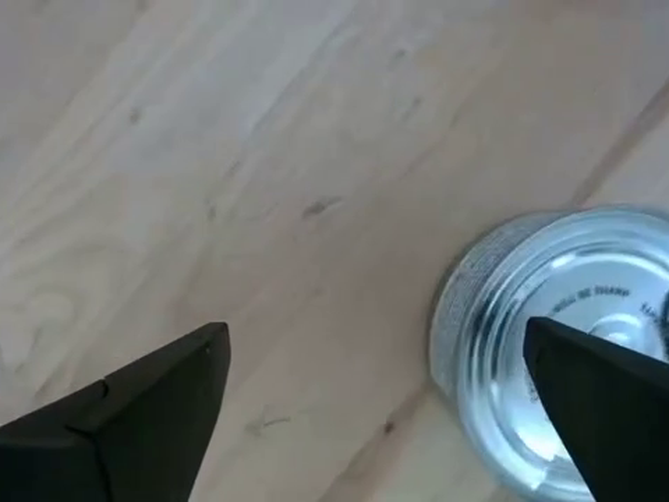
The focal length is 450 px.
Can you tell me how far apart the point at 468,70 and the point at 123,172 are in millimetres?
111

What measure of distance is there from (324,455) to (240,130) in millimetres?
110

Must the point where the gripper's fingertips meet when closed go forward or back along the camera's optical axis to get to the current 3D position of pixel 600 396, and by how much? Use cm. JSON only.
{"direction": "back", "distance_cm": 3.0}

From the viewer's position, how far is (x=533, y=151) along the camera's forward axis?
146mm

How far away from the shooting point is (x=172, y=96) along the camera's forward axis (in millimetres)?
136

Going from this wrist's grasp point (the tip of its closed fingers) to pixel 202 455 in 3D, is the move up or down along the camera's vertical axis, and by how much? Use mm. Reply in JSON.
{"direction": "down", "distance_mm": 21}

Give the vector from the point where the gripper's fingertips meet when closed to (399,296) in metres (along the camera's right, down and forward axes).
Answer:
(0.011, -0.005, 0.039)

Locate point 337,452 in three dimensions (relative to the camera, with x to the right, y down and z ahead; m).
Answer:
(0.001, 0.069, 0.153)

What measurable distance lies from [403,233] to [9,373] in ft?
0.437

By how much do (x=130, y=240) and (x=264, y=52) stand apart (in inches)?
2.79

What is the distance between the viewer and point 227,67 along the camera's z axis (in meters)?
0.136

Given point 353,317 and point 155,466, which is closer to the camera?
point 155,466

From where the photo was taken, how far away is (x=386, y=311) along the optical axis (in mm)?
149

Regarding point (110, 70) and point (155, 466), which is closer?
point (155, 466)

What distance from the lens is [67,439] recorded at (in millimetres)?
56

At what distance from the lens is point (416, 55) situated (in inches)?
5.51

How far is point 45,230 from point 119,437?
0.329 feet

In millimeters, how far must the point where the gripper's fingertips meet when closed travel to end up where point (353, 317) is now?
39

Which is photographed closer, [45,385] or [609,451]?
[609,451]

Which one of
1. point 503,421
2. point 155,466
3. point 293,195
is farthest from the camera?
point 293,195

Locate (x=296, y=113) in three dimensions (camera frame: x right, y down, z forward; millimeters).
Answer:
(-12, -42, 139)

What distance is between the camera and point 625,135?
14.8 centimetres

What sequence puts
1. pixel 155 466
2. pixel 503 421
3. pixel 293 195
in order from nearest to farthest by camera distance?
pixel 155 466
pixel 503 421
pixel 293 195

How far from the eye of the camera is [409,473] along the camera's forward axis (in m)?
0.156

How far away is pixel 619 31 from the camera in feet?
0.470

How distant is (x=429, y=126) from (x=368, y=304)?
0.197 ft

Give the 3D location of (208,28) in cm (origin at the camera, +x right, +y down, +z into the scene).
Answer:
(-3.8, -6.6, 13.4)
